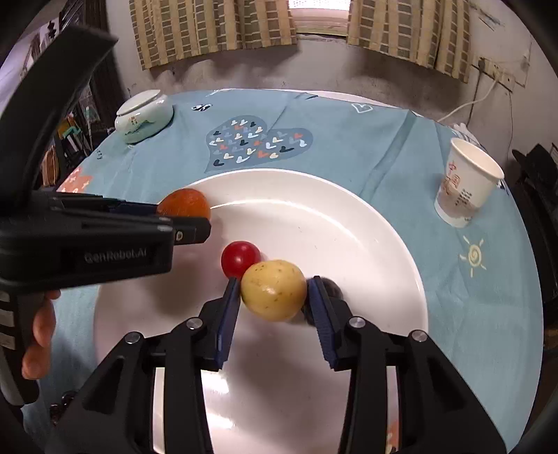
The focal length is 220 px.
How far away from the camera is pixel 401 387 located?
48 millimetres

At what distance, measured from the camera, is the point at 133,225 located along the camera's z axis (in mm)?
66

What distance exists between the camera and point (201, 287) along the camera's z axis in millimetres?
164

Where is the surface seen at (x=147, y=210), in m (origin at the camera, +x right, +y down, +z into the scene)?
(-0.101, -0.014, 0.146)

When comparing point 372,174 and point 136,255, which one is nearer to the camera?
point 136,255

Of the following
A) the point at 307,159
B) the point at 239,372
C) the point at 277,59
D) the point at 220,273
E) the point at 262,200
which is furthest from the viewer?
the point at 277,59

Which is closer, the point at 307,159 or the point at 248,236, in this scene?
the point at 248,236

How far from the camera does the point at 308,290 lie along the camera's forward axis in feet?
0.382

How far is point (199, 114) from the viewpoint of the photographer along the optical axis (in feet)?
1.184

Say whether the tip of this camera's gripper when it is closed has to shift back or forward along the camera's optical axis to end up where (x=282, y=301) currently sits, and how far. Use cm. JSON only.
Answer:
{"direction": "back", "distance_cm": 2.7}

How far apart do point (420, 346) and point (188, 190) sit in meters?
0.173

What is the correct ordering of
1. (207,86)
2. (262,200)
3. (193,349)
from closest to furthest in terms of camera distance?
(193,349) → (262,200) → (207,86)

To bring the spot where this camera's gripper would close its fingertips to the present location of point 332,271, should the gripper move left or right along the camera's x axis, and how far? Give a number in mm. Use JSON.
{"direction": "right", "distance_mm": 43}

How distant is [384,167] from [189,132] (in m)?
0.312

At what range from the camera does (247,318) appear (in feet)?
0.485

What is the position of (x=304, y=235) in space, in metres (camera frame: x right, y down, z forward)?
(0.024, 0.006, 0.181)

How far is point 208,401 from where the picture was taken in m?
0.109

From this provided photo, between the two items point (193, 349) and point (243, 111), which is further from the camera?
point (243, 111)

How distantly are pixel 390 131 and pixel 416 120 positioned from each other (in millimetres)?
90

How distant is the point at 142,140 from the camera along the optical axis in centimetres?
35.1

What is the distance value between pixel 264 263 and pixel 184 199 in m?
0.080

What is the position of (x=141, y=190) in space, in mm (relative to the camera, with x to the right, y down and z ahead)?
(-187, -53, 251)

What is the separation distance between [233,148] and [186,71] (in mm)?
997

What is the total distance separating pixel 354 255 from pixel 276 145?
193 millimetres

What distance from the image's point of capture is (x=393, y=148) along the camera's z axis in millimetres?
269

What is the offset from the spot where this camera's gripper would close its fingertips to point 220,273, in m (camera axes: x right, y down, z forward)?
(-0.047, 0.001, 0.042)

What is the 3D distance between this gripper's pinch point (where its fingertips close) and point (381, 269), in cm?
8.2
